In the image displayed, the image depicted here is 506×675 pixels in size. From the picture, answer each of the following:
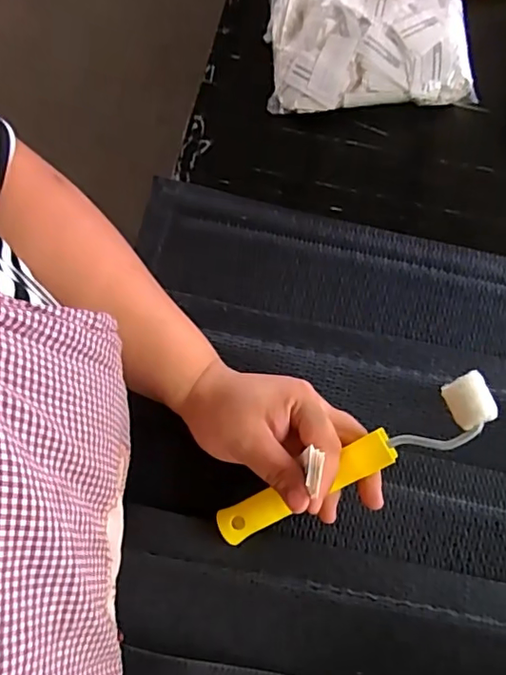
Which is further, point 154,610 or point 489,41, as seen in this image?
point 489,41

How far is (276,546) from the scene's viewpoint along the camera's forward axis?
0.385 m

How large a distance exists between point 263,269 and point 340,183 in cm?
10.9

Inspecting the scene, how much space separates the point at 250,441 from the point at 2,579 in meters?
0.169

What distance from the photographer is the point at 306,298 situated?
467 mm

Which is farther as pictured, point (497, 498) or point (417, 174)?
point (417, 174)

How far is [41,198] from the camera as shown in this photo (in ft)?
1.247

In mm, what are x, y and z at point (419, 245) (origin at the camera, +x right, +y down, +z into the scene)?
(145, -73, 483)

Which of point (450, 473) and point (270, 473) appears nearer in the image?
point (270, 473)

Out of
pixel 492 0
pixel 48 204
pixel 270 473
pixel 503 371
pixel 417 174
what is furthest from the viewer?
pixel 492 0

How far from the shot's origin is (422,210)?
19.77 inches

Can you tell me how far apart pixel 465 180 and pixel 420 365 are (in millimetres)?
183

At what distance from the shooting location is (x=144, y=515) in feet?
1.270

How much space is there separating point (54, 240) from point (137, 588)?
0.239 meters

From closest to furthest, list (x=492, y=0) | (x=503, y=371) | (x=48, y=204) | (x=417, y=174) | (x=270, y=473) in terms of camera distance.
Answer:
(x=270, y=473)
(x=48, y=204)
(x=503, y=371)
(x=417, y=174)
(x=492, y=0)

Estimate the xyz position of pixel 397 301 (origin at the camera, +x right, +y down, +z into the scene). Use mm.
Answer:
(122, -24, 464)

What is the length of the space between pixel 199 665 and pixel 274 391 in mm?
192

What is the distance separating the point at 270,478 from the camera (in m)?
0.346

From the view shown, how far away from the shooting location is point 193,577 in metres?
0.372

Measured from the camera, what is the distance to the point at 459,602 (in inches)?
14.26

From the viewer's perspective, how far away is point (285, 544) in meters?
0.386

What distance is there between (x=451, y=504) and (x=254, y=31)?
0.458 m

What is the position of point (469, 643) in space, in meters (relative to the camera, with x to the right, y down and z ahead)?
(0.154, 0.218, 0.348)
